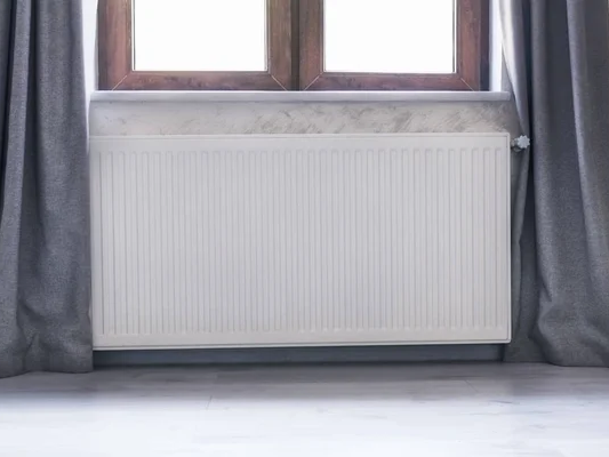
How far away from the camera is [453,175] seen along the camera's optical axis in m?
2.39

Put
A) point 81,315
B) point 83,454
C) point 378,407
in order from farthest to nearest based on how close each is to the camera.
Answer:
point 81,315, point 378,407, point 83,454

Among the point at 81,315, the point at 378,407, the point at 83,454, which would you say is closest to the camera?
the point at 83,454

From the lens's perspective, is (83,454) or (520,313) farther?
(520,313)

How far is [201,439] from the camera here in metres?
1.67

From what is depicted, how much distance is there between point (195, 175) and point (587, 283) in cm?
115

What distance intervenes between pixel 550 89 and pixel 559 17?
21 centimetres

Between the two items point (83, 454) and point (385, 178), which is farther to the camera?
point (385, 178)

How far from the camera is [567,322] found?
2.42 m

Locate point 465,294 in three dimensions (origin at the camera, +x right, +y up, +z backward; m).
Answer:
(0.46, -0.19, -2.41)

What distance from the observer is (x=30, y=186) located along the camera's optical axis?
2319 mm

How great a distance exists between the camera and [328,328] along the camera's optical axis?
2391 millimetres

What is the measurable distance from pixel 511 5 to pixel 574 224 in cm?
65

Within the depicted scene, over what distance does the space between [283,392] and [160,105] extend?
2.98ft

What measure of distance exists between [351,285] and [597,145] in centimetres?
79

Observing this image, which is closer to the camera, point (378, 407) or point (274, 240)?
point (378, 407)

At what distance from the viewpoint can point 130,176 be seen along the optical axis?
2.33m

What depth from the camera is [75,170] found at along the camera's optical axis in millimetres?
2287

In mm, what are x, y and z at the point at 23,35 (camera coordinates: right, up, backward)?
(-744, 510, -2239)

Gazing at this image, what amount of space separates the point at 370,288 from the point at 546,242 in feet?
1.69

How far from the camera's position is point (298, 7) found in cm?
256

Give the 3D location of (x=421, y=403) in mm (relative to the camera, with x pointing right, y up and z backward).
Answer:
(269, -406, -1964)

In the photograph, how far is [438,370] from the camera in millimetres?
2359
